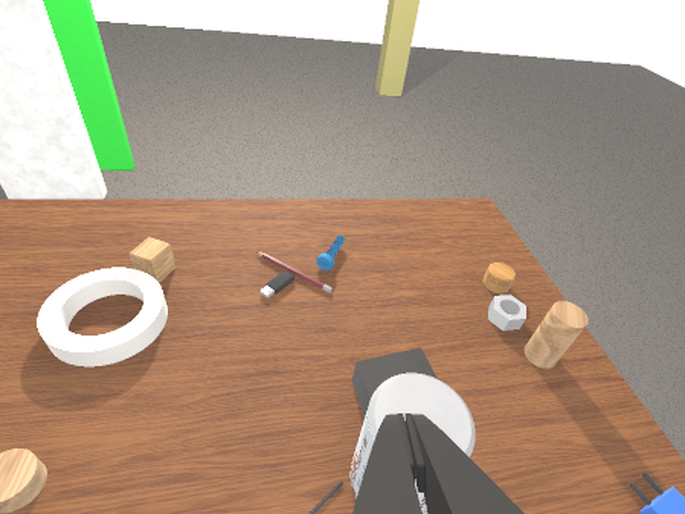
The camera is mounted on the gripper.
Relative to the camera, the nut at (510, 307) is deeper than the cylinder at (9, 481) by 19.9cm.
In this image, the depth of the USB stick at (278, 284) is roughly 48.7cm.
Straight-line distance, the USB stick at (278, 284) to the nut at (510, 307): 28.6cm.
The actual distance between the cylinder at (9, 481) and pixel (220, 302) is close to 22.8cm.
